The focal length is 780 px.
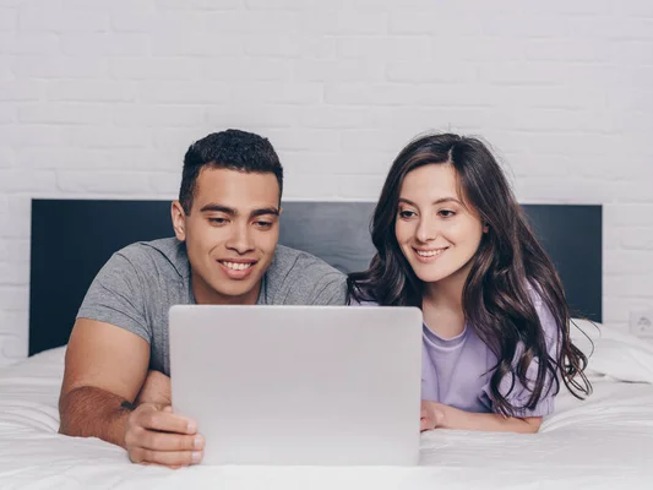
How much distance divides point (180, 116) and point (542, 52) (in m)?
1.20

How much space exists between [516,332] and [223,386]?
2.41 feet

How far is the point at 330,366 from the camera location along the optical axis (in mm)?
985

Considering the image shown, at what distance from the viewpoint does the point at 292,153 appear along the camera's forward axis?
8.43 feet

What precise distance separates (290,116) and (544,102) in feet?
2.75

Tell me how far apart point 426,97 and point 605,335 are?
943 mm

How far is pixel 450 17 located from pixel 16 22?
1.41 metres

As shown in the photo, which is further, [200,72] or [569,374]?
[200,72]

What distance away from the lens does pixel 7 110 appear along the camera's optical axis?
2.56m

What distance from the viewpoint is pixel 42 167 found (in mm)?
2567

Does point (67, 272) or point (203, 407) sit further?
point (67, 272)

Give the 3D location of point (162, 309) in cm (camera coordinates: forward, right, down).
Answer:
(159, -33, 13)

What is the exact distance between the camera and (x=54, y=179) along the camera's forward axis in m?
2.57

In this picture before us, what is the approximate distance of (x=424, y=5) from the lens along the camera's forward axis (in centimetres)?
256

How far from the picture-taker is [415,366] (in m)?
0.99

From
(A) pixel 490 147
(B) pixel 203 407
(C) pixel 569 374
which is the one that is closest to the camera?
(B) pixel 203 407

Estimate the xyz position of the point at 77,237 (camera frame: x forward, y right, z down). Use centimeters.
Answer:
(249, -79, -3)

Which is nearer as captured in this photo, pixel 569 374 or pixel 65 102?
pixel 569 374

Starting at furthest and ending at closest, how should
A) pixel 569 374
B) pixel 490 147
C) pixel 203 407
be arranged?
pixel 490 147
pixel 569 374
pixel 203 407

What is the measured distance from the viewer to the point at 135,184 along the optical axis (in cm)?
257

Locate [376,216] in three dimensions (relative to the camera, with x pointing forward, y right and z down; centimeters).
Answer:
(169, 11, -6)

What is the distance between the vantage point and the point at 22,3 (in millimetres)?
2557

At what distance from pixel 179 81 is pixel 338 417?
1.80 metres
